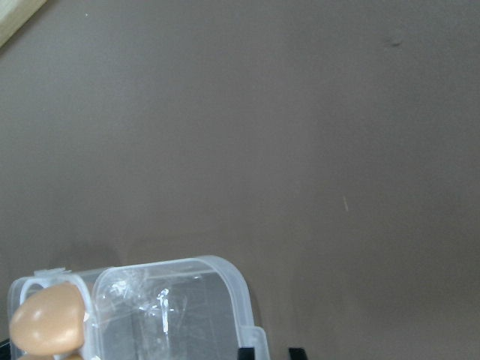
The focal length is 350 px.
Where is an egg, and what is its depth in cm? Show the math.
Location: (47, 322)
Edge pixels: (12, 319), (83, 319)
Apparent size = 83 − 12 = 71 px
True size ≈ 4.3 cm
Depth = focal length × true size / apparent size = 350 × 4.3 / 71 = 21.2 cm
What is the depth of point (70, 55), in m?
0.29
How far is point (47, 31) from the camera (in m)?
0.31
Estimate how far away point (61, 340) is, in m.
0.20
